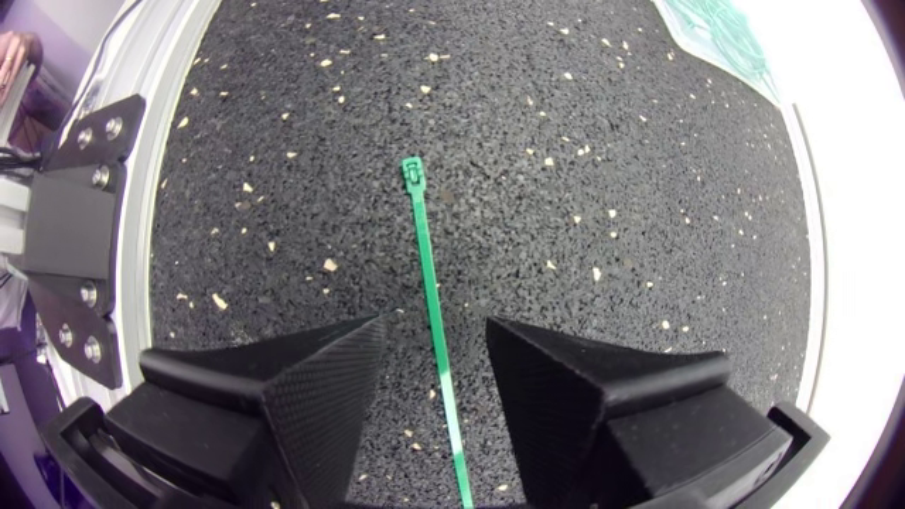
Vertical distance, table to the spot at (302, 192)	0 millimetres
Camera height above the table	136 millimetres
